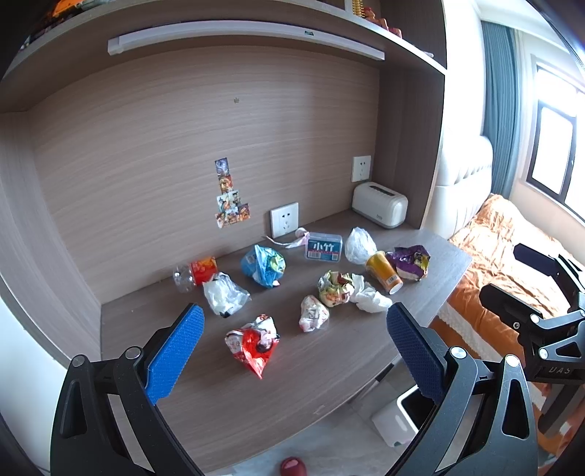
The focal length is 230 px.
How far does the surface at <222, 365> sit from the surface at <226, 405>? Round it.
around 3 in
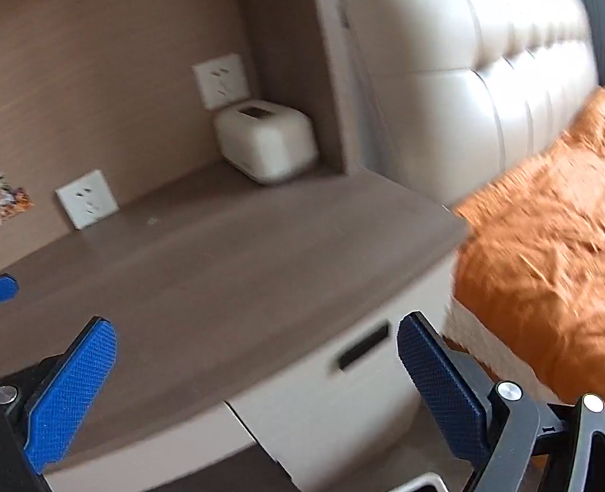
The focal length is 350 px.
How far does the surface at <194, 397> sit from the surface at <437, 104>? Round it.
around 25 in
